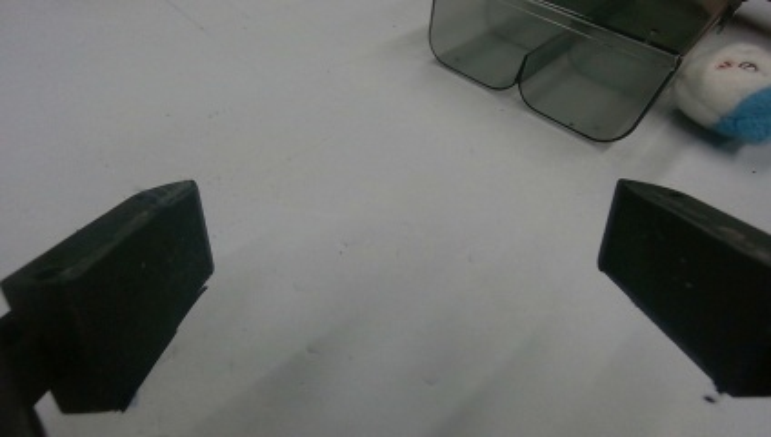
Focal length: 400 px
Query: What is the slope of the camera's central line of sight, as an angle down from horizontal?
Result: About 50°.
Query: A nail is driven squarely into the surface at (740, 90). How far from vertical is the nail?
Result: About 35°.
